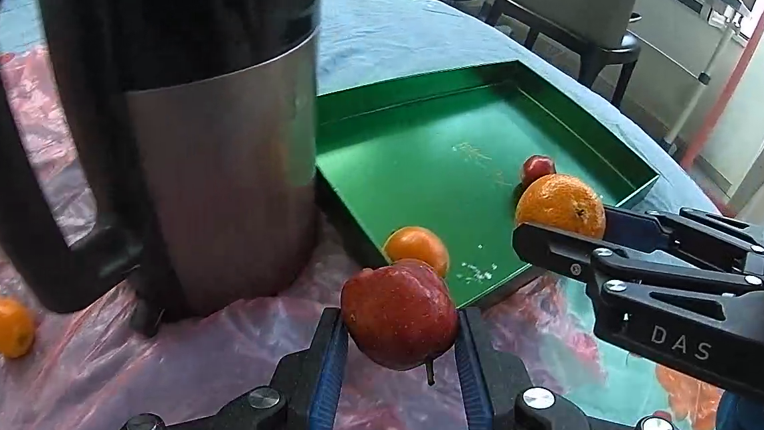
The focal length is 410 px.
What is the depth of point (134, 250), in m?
0.152
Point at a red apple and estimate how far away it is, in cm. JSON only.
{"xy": [401, 317], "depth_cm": 10.2}
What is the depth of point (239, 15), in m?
0.120
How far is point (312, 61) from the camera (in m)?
0.176
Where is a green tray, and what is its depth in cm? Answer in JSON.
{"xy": [430, 151], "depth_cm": 35.6}
